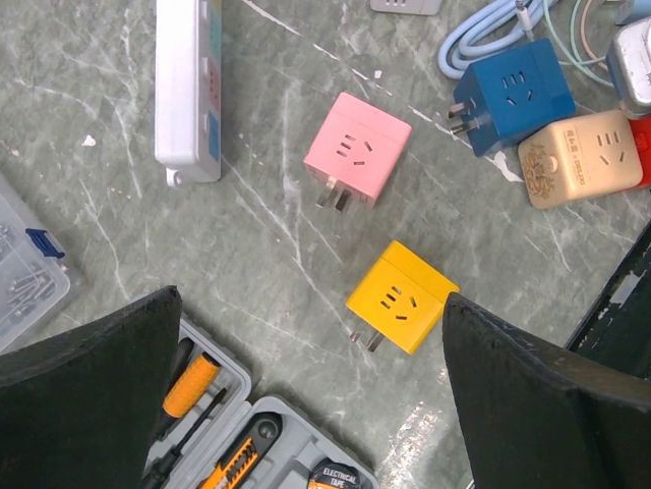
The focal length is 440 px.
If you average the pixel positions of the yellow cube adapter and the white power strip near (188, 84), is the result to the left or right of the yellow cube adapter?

left

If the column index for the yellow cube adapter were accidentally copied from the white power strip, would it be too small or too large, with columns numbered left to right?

too small

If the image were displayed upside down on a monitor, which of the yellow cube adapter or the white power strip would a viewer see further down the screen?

the white power strip

